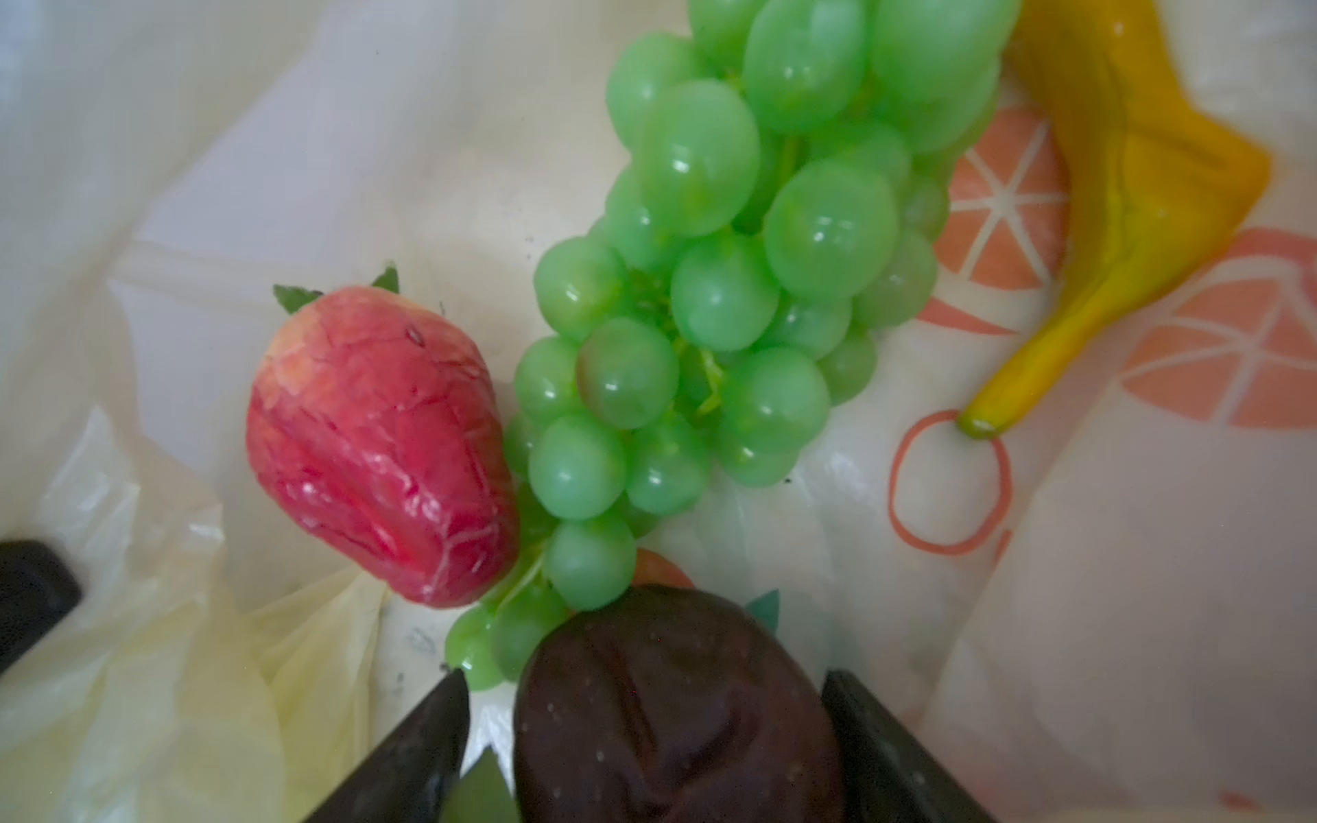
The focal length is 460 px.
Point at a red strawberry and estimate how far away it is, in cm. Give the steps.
Position in the image: (378, 441)
Edge pixels: (268, 352), (516, 520)
Size in pixels = √((516 - 268)² + (520 - 352)²) = 300 px
Physical size ≈ 5.9 cm
Depth = focal length × physical size / size in pixels = 460 × 5.9 / 300 = 9.0 cm
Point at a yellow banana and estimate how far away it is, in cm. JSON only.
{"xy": [1132, 179], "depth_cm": 9.6}
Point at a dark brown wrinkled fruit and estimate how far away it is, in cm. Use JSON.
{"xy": [678, 719], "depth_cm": 7.1}
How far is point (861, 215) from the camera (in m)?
0.07
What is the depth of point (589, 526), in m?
0.09
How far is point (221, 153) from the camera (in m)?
0.17
